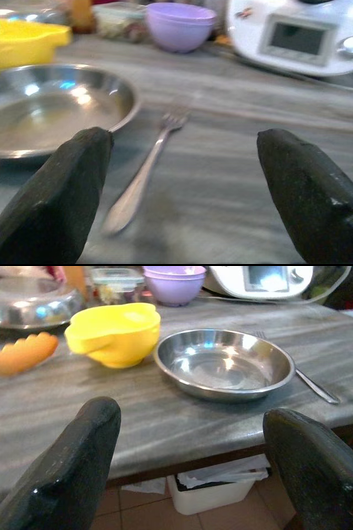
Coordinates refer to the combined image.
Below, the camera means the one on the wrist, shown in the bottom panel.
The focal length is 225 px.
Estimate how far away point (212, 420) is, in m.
0.22
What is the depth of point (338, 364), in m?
0.33
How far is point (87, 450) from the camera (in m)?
0.07
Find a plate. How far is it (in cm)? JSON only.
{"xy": [223, 365], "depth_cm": 30.1}
